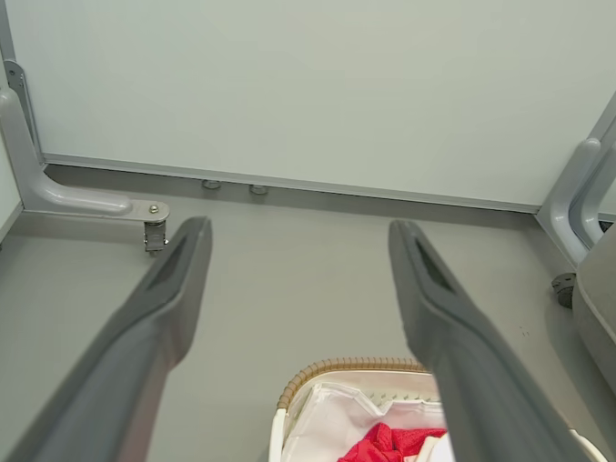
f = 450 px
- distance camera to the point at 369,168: 0.80 meters
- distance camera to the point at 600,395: 0.67 meters
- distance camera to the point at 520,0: 0.63 meters
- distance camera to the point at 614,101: 0.75 meters
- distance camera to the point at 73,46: 0.61 meters
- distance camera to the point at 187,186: 0.85 meters
